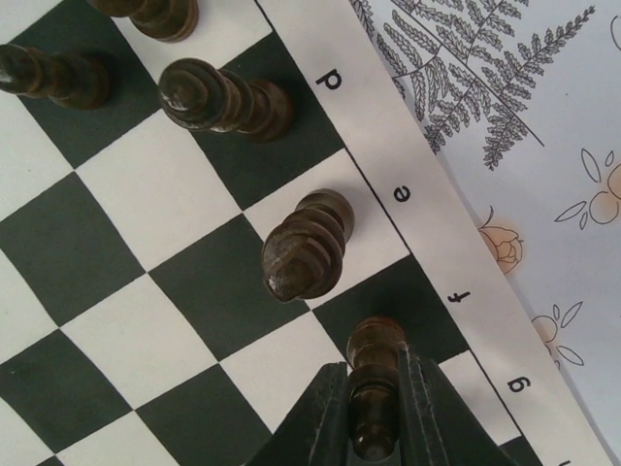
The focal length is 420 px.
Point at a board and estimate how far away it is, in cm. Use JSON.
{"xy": [140, 361], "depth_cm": 13.9}
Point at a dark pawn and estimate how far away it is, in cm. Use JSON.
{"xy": [66, 77], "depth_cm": 10.5}
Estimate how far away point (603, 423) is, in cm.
14.0
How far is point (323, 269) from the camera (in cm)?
7.7
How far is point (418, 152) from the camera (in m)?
0.120
